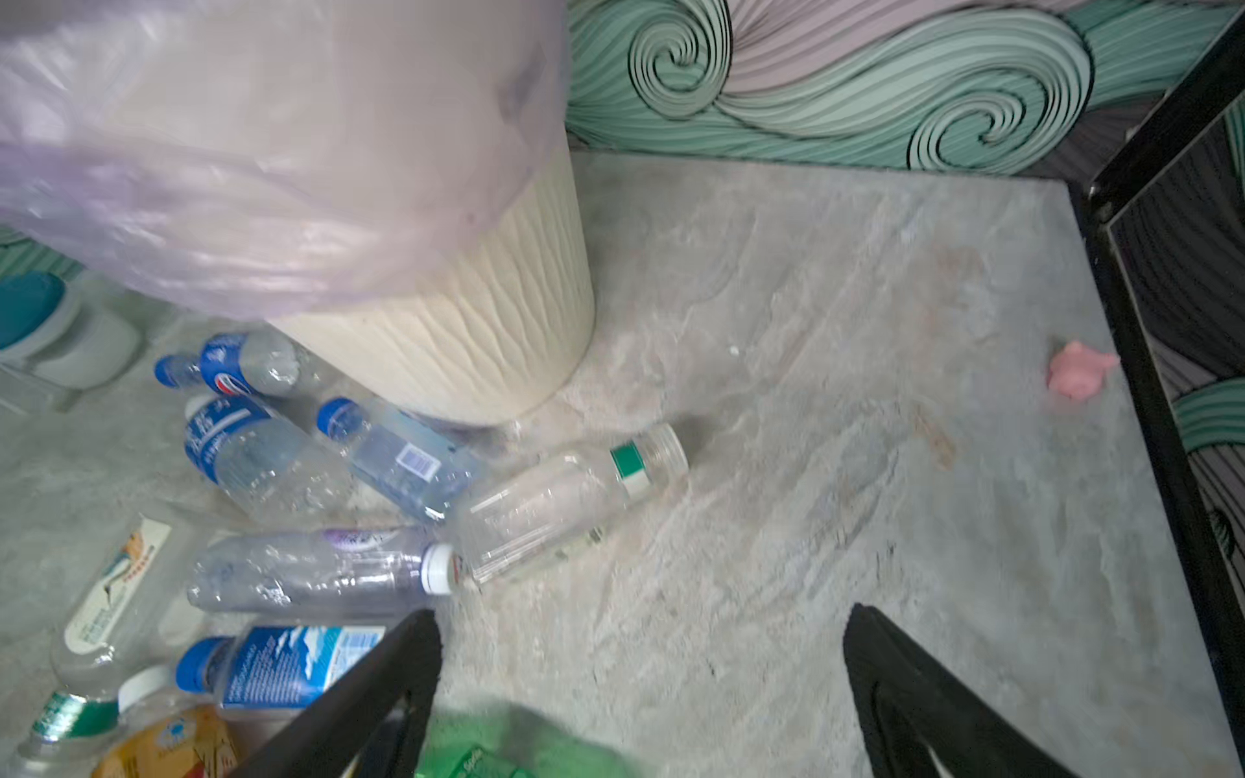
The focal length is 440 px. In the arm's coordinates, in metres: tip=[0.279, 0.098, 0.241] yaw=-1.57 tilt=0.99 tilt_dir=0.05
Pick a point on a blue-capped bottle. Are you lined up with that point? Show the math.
Blue-capped bottle: pixel (404, 460)
Where the gripper would land if lowered vertically: (662, 645)
Error right in the image ≈ -0.184 m
Error up in the image ≈ 0.111 m
Image right, in the arm's axes = (cos(yaw), sin(yaw)) = (cos(-1.57), sin(-1.57)) = (0.001, -1.000)
Image up, in the arm's axes = (-sin(yaw), cos(yaw)) = (1.000, 0.001)
Move = error right × image right + error up × image up = -0.184 × (0.001, -1.000) + 0.111 × (1.000, 0.001) = (0.111, 0.184) m
New position = tip + move = (0.279, 0.098) + (0.111, 0.184) = (0.390, 0.282) m
Distance to move = √(0.111² + 0.184²) = 0.215 m
Lined up (within 0.02 m)? 0.215 ≥ 0.02, so no
